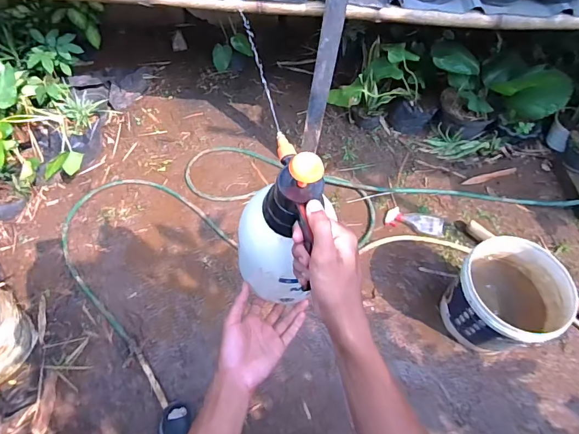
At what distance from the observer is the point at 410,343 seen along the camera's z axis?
5.415 feet

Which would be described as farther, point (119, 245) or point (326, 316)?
point (119, 245)

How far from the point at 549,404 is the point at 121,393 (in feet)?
4.992

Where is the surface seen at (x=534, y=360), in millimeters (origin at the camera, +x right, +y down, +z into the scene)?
(909, 522, 1653)

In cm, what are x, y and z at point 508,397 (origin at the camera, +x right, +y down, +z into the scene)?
(77.9, 63.3, 159.6)

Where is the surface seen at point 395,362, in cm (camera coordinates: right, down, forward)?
(39.0, 53.0, 162.4)

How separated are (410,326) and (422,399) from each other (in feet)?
0.815

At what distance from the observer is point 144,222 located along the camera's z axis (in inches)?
72.88

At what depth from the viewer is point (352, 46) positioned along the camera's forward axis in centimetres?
241.8

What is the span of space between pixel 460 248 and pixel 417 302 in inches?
13.34

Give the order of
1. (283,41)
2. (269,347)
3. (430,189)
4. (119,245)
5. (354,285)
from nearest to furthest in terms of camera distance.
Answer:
(354,285)
(269,347)
(119,245)
(430,189)
(283,41)

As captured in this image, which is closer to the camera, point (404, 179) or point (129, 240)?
point (129, 240)

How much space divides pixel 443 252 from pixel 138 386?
135.1cm

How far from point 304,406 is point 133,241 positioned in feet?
3.189

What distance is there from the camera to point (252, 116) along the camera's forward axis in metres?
2.188

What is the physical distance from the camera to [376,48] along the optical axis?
1835mm

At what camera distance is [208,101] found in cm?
226.8

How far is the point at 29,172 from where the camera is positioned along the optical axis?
5.517 feet

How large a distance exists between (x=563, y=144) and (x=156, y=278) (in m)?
2.063

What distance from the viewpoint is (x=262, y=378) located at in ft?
1.859

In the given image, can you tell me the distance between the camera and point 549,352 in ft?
5.472

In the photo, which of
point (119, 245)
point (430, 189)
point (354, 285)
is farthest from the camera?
point (430, 189)

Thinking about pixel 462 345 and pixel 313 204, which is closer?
pixel 313 204
